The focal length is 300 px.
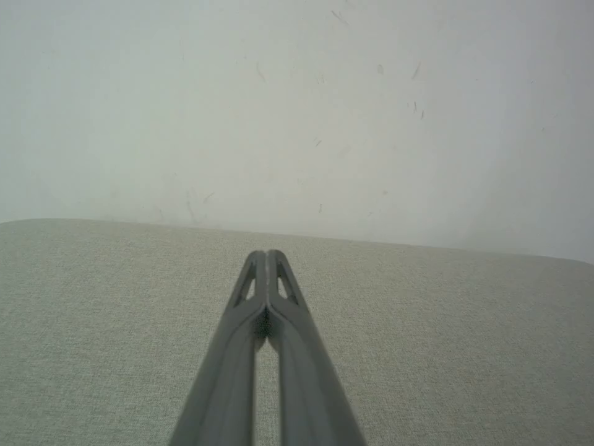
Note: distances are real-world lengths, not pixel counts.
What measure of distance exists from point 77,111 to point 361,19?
0.502m

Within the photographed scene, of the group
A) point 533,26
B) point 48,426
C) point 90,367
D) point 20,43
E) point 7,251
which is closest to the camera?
point 48,426

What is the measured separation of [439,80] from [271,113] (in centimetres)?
29.7

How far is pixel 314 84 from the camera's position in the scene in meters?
0.516

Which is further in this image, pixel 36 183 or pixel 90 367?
pixel 36 183

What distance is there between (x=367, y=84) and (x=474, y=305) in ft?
1.253

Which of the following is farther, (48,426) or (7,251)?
(7,251)

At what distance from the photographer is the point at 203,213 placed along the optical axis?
62.0 centimetres

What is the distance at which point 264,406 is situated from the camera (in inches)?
8.38

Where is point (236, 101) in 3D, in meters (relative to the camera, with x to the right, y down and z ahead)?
(-0.106, -0.210, 0.517)

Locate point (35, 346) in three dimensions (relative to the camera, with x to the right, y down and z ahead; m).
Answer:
(-0.208, 0.099, 0.226)

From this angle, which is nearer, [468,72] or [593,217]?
[468,72]

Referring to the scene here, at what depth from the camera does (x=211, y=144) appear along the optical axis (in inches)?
21.70

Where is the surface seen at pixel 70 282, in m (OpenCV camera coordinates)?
(-0.236, 0.062, 0.301)

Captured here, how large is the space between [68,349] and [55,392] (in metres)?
0.037

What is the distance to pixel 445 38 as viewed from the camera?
50.1cm

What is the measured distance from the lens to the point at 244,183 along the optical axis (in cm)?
59.5

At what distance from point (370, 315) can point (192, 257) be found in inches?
8.44

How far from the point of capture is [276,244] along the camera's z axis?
426 millimetres

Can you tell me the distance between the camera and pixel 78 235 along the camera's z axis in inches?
15.46

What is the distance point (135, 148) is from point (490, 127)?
2.187ft

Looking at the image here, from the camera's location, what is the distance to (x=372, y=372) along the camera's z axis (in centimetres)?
25.1

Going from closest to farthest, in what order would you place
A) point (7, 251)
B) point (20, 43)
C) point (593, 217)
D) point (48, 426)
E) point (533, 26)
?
point (48, 426) → point (7, 251) → point (20, 43) → point (533, 26) → point (593, 217)
